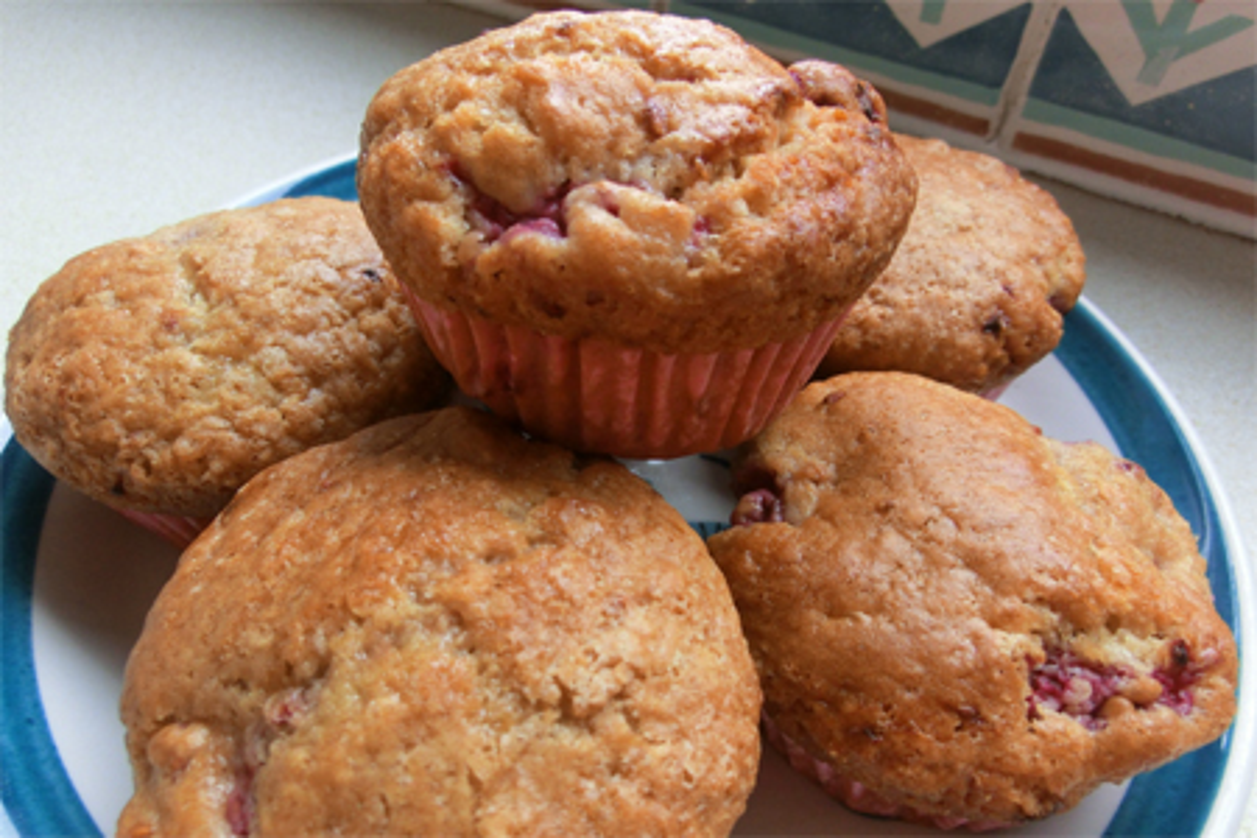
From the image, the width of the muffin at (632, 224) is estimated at 7.3 cm.
